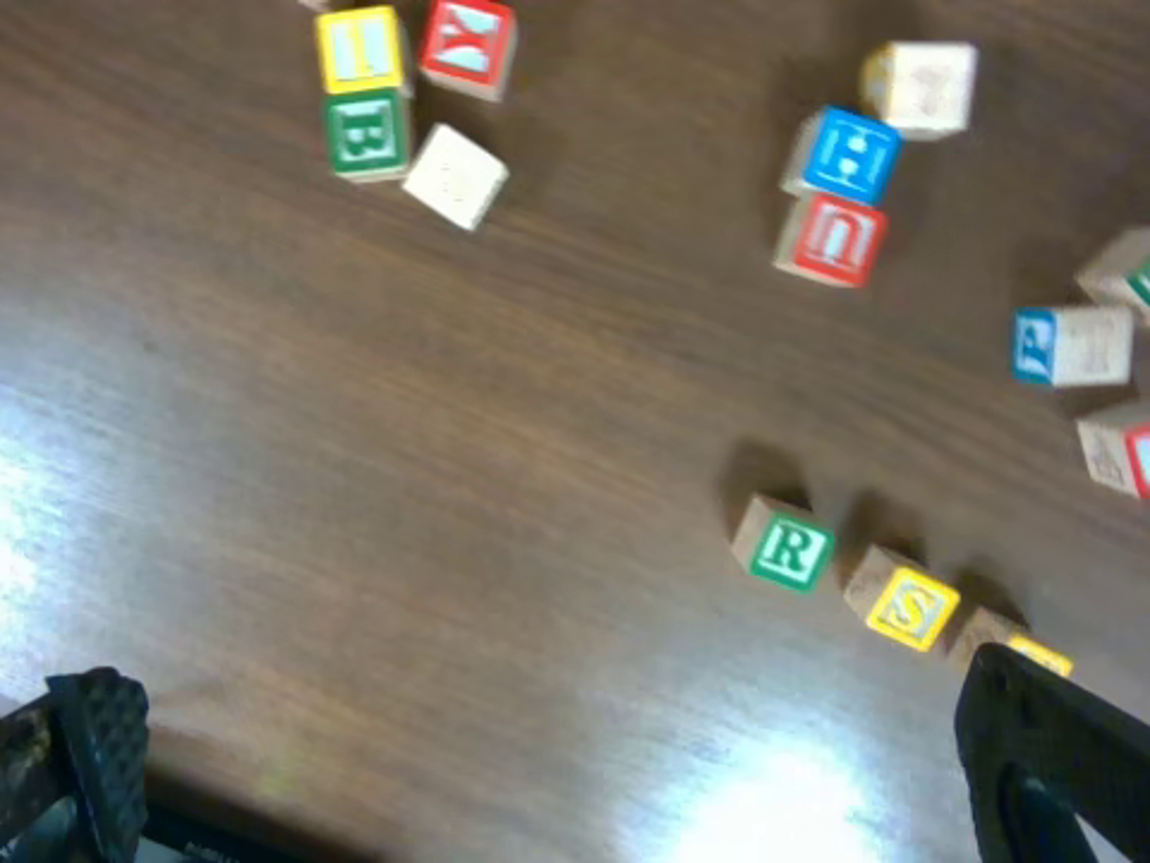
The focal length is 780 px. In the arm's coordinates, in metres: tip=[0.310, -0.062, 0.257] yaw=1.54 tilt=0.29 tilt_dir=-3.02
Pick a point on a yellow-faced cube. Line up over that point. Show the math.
Yellow-faced cube: pixel (365, 39)
Where the gripper would land: (552, 409)
Gap right in the image ≈ -0.076 m
Gap up in the image ≈ 0.149 m
Image right, in the arm's axes = (cos(yaw), sin(yaw)) = (cos(1.54), sin(1.54)) = (0.031, 1.000)
Image up, in the arm's axes = (-sin(yaw), cos(yaw)) = (-1.000, 0.031)
Move = gap right * image right + gap up * image up = -0.076 * (0.031, 1.000) + 0.149 * (-1.000, 0.031) = (-0.151, -0.071) m
Goal = tip + move = (0.310, -0.062) + (-0.151, -0.071) = (0.159, -0.133) m
Length of the move = sqrt((-0.151)^2 + (-0.071)^2) = 0.167 m
Already lined up (within 0.02 m)? 0.167 >= 0.02, so no
